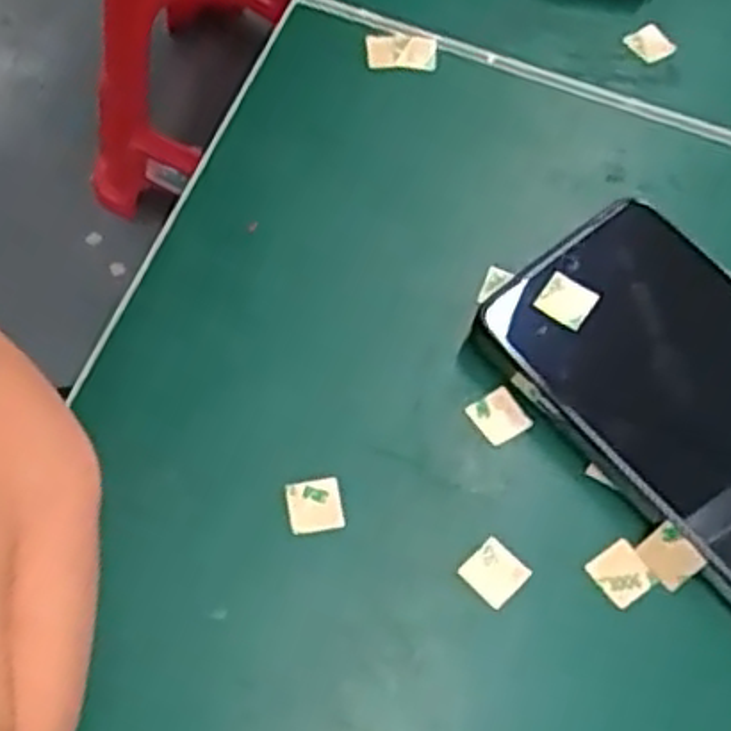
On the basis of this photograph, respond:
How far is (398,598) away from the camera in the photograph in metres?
0.293

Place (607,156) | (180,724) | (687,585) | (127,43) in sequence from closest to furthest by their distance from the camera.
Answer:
(180,724), (687,585), (607,156), (127,43)

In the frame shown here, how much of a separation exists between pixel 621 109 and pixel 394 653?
0.215 meters

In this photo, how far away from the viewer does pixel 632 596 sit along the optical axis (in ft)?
0.985

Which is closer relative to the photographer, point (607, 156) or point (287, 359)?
point (287, 359)

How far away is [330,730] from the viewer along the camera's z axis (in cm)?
27.5

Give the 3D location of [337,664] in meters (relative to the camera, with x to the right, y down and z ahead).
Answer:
(-0.008, 0.081, 0.283)

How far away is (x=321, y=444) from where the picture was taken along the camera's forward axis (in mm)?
311

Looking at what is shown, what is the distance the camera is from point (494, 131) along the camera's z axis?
0.375 m

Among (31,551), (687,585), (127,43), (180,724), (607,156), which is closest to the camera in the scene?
(31,551)

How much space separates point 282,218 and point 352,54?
83 millimetres

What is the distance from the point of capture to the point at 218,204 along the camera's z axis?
34.3 cm

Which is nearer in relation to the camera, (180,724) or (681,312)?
(180,724)

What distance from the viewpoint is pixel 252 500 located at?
0.994ft

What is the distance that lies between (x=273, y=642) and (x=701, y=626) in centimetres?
11.9

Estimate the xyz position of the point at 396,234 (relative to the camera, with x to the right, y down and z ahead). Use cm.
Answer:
(1.0, -4.4, 34.9)

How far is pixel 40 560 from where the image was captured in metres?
0.137

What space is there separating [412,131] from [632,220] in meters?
0.083

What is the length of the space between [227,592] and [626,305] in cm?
14.9

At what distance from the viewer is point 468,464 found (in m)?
0.314

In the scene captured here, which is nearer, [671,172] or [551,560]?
[551,560]

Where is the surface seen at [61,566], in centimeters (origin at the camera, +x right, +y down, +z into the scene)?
(-4.2, 2.8, 14.3)

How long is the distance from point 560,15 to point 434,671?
0.824 ft
